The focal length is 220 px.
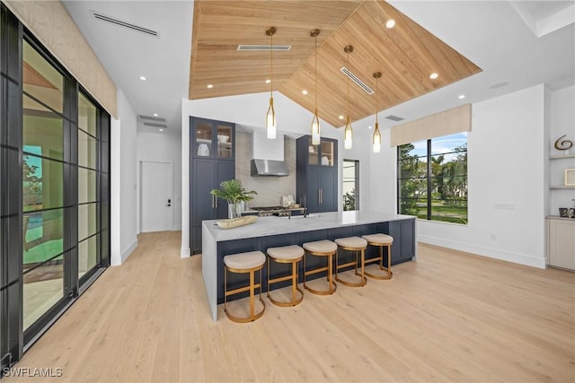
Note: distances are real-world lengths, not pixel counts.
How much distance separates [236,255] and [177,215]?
214 inches

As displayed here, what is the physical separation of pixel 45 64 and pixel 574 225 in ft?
23.6

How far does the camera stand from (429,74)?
361 centimetres

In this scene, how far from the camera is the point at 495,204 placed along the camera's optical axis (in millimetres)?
4246

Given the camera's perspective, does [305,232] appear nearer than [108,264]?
Yes

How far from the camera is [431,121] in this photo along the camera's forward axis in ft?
16.8

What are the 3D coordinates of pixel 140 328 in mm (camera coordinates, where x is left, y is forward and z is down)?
(1378, 2064, 1289)

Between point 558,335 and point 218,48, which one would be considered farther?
point 218,48

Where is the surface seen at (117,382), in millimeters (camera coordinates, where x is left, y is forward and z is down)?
(1144, 1479, 1286)

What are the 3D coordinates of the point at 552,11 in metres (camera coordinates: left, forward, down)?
(-2.88, 2.39, -1.96)

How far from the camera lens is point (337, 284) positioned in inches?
118

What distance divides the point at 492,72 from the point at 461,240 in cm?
323

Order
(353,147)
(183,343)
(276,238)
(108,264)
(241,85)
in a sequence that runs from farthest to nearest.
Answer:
(353,147) → (241,85) → (108,264) → (276,238) → (183,343)

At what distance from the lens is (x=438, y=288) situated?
291 cm

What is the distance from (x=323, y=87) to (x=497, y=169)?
3760 millimetres

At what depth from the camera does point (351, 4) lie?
271 centimetres

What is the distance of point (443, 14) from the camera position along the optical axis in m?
2.28

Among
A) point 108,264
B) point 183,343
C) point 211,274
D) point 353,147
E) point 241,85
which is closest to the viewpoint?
point 183,343

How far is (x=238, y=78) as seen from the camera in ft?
13.4

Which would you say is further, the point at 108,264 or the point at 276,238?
the point at 108,264

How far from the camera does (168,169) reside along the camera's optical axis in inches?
271

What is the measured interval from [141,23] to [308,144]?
13.3 feet

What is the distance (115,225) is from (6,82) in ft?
9.09
